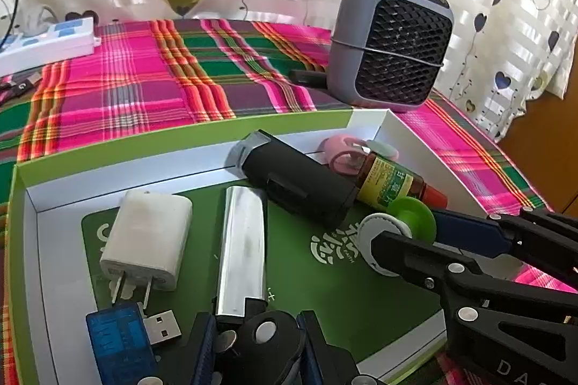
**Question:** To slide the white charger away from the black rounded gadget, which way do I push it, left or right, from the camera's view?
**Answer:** left

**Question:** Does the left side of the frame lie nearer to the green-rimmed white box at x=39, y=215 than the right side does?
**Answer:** yes

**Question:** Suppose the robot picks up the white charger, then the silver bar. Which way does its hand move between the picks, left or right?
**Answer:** right

